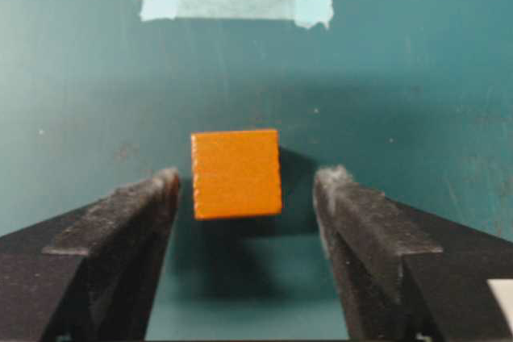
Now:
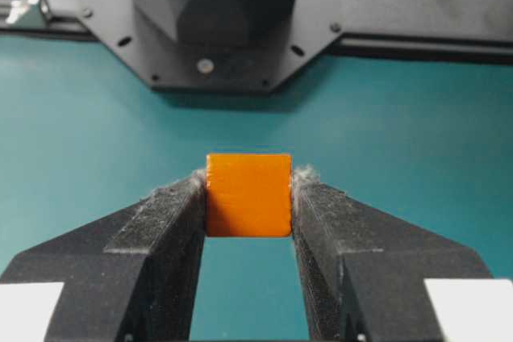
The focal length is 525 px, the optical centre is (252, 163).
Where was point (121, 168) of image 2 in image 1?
out of view
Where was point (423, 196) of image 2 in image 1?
out of view
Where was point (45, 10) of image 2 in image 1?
out of view
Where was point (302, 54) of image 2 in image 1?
out of view
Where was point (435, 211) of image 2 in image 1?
out of view
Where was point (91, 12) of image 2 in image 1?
out of view
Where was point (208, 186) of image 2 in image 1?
moved
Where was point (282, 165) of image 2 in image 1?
moved
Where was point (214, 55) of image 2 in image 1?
out of view
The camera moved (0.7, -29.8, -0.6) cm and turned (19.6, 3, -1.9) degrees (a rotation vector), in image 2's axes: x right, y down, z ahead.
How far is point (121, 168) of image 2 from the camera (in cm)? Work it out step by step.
Same point in image 1: out of view, so can't triangulate
Depth ≈ 32.8 cm
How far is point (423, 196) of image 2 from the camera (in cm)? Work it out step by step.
Same point in image 1: out of view, so can't triangulate
Depth ≈ 34.2 cm
